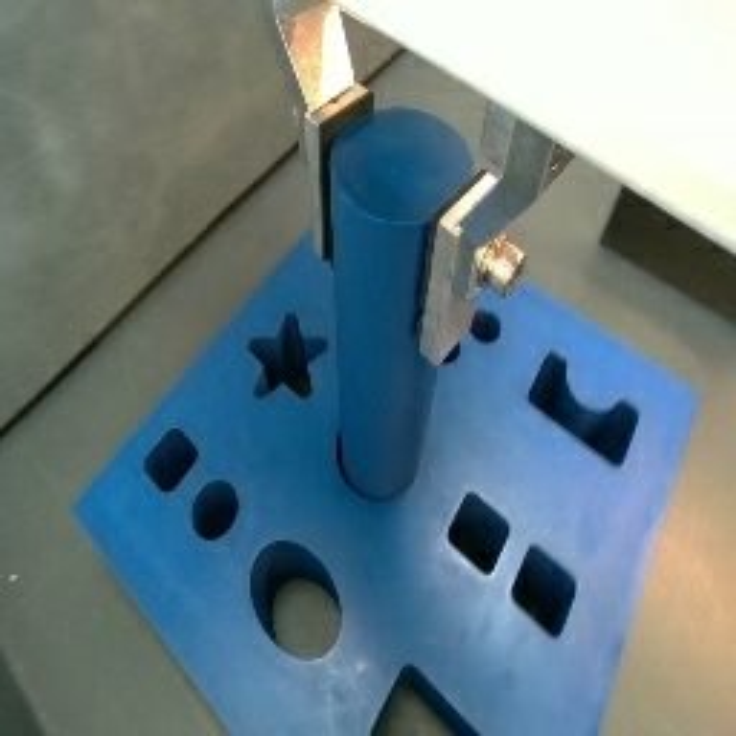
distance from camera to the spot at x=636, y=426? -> Roughly 22.6 centimeters
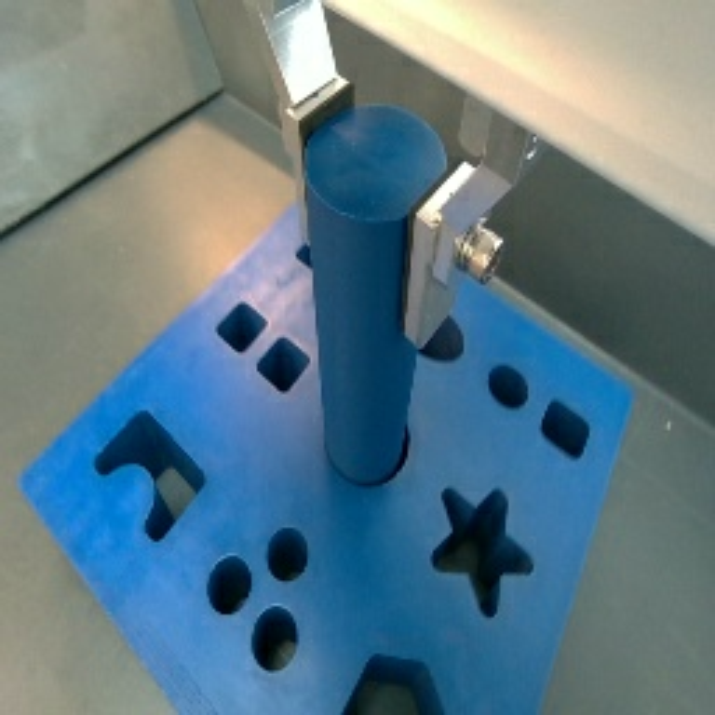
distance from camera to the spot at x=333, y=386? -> Roughly 15.9 centimeters
